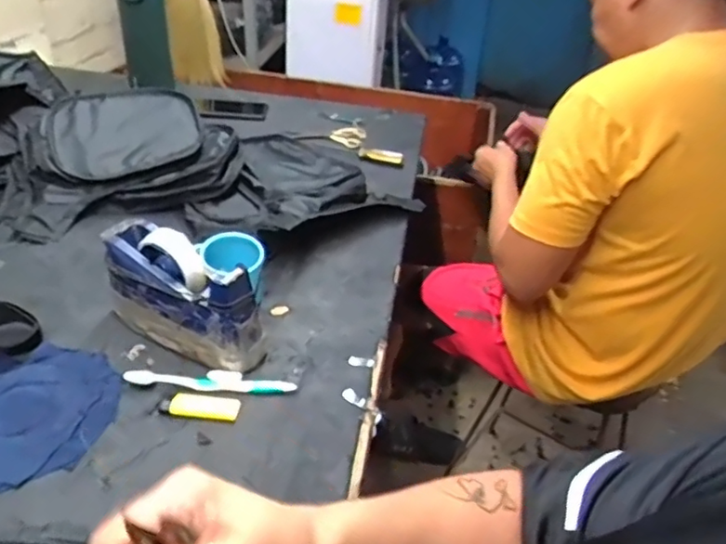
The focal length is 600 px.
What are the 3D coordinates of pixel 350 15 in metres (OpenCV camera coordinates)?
(-0.038, -0.798, 1.848)

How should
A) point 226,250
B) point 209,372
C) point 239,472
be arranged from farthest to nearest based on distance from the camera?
point 226,250
point 209,372
point 239,472

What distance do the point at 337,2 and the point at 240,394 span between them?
4.933ft

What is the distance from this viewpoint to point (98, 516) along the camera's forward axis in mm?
522

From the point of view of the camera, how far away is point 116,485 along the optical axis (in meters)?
0.549

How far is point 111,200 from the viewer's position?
919 millimetres

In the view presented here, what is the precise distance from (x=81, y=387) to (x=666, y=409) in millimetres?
1679

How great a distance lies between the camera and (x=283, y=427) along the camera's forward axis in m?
0.613

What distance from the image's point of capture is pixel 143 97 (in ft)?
3.178

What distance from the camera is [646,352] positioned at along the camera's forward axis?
0.887m

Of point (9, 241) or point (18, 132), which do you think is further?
point (18, 132)

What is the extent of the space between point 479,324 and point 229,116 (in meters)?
0.682

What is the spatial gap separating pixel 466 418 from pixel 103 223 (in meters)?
1.178

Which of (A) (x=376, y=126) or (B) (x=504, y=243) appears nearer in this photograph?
(B) (x=504, y=243)

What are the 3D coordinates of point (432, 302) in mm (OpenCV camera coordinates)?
(126, 55, 1079)

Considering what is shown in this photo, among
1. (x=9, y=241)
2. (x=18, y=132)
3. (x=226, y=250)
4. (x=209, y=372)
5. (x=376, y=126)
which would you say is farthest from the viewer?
(x=376, y=126)

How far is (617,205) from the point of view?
2.606 feet

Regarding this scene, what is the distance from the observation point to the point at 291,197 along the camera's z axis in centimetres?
88.5

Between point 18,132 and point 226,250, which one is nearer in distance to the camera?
point 226,250

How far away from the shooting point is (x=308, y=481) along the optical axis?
1.855 ft

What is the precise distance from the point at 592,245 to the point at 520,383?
0.964 feet

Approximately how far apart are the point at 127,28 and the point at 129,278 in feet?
2.262

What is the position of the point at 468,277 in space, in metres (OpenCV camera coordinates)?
(0.192, 0.009, 1.089)
